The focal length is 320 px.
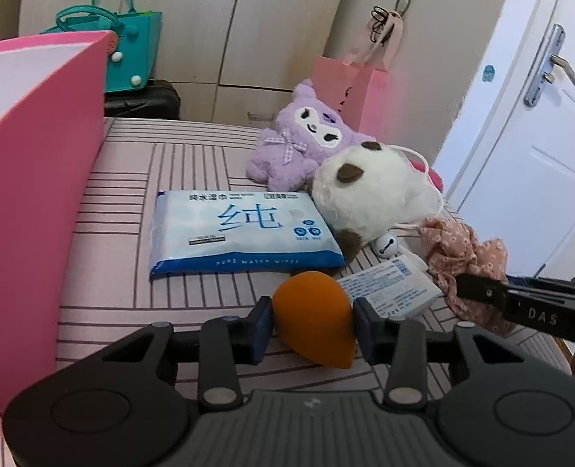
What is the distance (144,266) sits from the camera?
0.178 m

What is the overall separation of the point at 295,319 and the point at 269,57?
1001mm

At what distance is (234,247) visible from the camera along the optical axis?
19.1cm

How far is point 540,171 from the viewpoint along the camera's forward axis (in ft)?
2.119

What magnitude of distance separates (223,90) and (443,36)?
69.7cm

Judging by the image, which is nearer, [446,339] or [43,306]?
[446,339]

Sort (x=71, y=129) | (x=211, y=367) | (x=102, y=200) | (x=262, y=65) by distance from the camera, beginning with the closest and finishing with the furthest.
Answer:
1. (x=211, y=367)
2. (x=71, y=129)
3. (x=102, y=200)
4. (x=262, y=65)

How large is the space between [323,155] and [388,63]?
0.588m

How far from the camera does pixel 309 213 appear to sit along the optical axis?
0.231 meters

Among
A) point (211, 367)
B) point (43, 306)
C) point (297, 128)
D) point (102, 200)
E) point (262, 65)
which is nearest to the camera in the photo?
point (211, 367)

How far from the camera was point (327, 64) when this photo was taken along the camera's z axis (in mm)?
796

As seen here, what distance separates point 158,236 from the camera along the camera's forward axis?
0.192m

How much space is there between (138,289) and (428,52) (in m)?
0.703

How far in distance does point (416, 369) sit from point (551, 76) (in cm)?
73.4

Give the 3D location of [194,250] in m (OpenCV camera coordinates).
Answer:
(-0.055, 0.010, 0.182)

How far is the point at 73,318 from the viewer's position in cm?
13.7

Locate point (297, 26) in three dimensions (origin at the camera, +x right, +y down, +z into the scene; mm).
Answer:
(20, -675, 878)

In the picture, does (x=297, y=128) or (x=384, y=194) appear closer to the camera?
(x=384, y=194)

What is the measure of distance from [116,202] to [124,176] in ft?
0.118

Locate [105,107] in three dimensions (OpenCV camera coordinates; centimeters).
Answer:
(-45.5, -30.7, 64.5)

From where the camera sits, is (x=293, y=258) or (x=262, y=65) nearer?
(x=293, y=258)

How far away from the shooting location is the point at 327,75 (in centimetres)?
80.7

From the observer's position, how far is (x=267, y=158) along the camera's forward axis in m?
0.262
